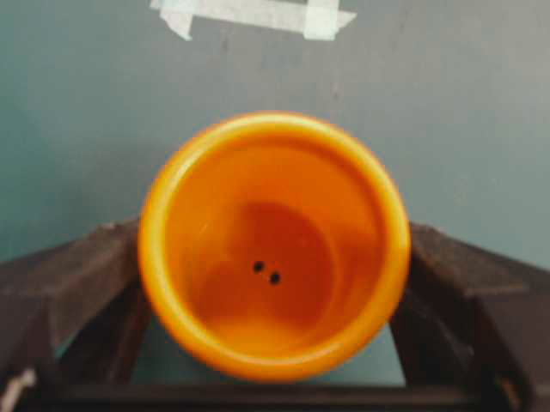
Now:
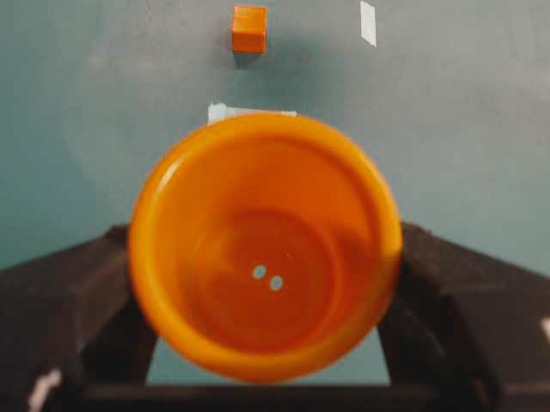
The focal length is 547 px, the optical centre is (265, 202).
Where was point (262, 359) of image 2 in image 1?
moved
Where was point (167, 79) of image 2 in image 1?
out of view
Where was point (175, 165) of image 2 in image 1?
moved
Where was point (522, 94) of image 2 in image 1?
out of view
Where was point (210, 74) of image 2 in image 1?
out of view
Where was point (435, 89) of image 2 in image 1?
out of view
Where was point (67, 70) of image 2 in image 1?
out of view
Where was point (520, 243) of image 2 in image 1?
out of view
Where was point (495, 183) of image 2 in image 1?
out of view
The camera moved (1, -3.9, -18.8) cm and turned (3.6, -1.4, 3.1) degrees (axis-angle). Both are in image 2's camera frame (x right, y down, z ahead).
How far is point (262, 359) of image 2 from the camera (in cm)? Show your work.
Same point in image 1: it moved, so can't triangulate
Depth by eye ≈ 11.0 cm
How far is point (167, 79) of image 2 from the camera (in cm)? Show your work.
Same point in image 1: out of view, so can't triangulate
Depth by eye ≈ 42.3 cm
